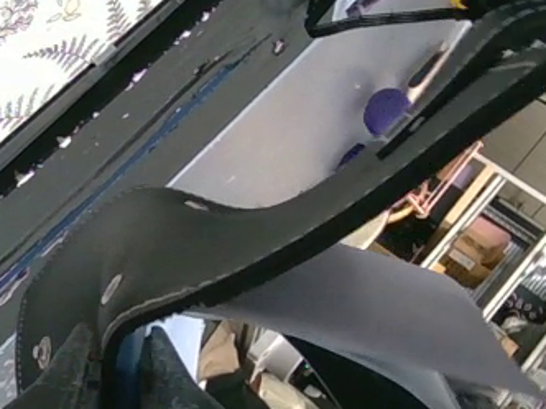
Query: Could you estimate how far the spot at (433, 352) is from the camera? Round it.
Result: 13cm.
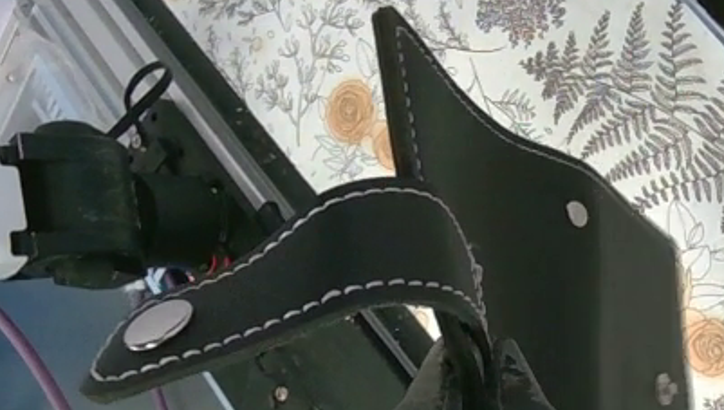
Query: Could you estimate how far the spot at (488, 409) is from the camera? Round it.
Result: 11cm.
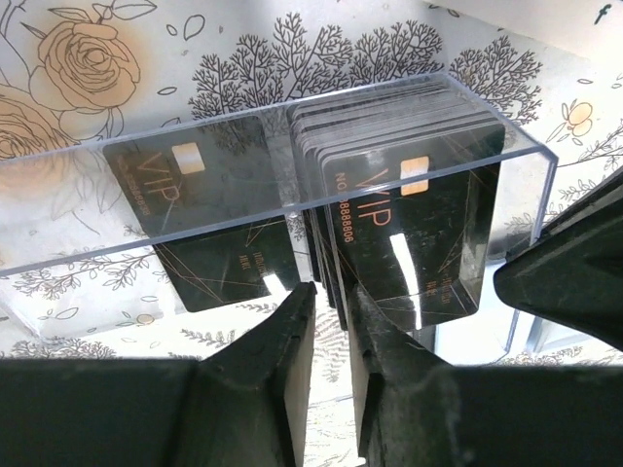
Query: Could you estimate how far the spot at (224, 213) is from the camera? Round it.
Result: 13cm.
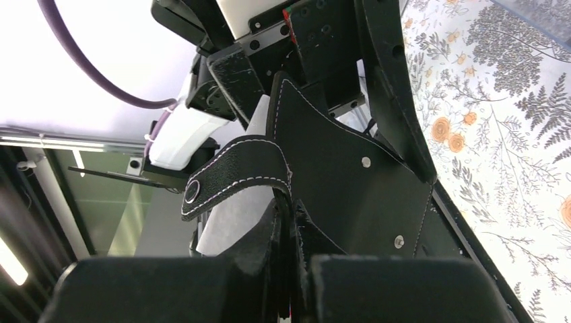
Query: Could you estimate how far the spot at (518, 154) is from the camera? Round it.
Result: 33cm.
